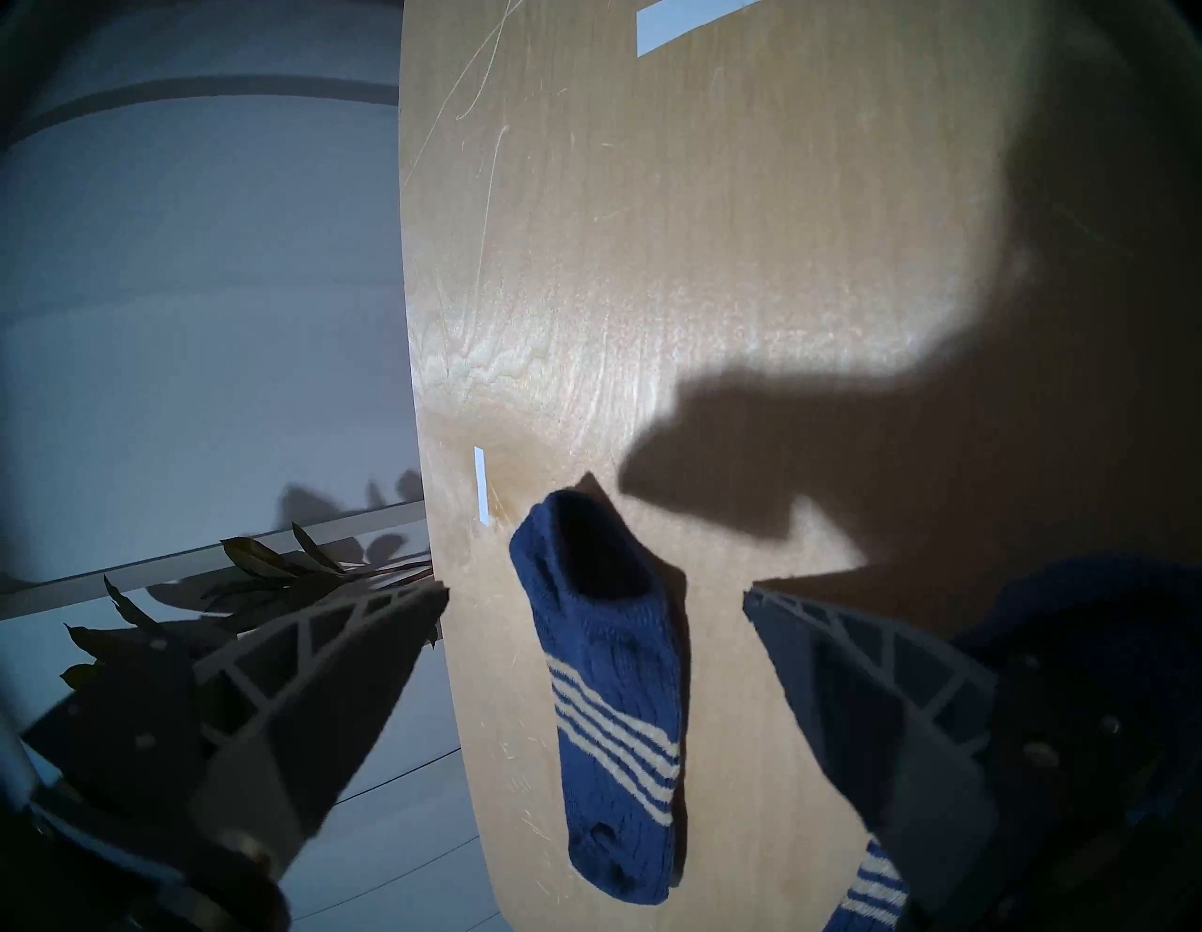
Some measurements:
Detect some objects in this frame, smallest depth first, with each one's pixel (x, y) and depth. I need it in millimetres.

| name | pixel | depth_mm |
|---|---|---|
| blue striped sock | [602, 617] | 139 |
| green leafy plant | [272, 585] | 1237 |

